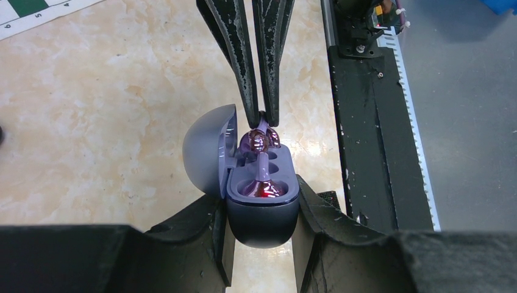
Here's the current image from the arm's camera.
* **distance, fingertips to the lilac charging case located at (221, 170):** 6.0 cm.
